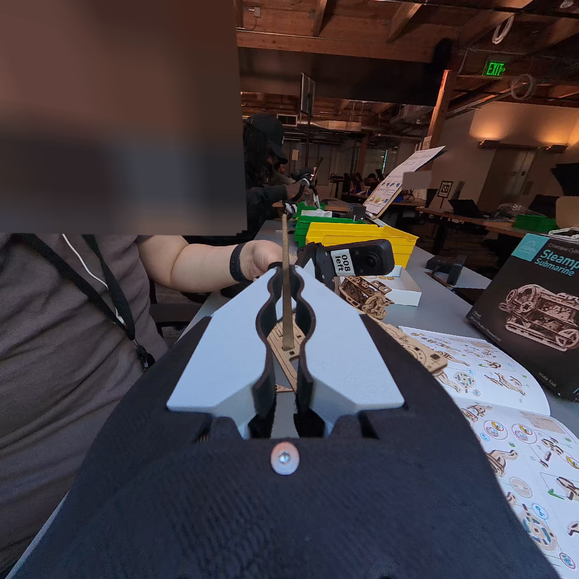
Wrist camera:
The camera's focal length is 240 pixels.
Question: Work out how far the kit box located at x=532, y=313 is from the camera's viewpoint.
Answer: Estimated at 35.3 cm.

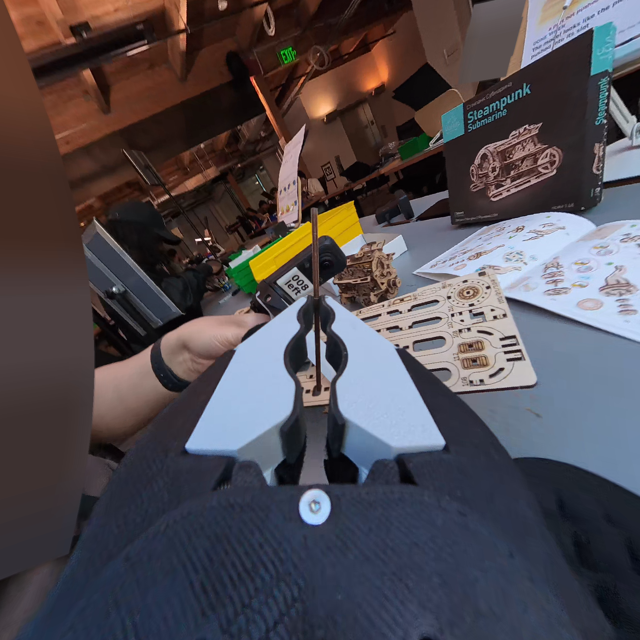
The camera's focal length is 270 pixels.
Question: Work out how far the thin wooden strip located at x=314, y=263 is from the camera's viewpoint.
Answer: Estimated at 15.2 cm.

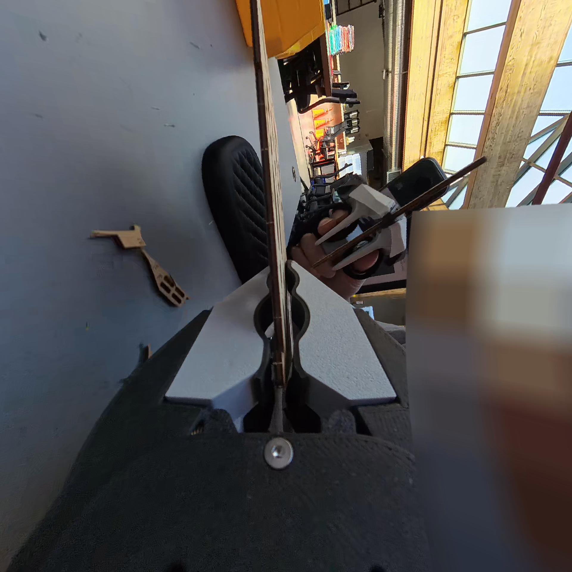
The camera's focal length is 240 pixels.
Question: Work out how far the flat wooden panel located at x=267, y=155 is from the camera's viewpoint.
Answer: Estimated at 8.8 cm.

